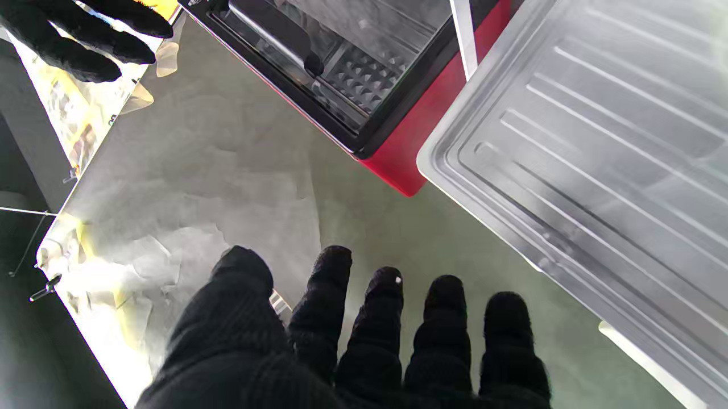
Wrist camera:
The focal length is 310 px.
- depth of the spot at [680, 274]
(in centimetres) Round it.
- It's about 14 centimetres away.
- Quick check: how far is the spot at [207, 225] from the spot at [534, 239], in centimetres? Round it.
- ~79 centimetres
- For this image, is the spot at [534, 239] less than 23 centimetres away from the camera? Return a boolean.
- True
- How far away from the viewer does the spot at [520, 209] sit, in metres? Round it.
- Looks like 0.17 metres.
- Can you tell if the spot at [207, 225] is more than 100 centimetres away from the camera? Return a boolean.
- False
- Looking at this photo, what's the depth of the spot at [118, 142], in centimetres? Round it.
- I'd estimate 92 centimetres.
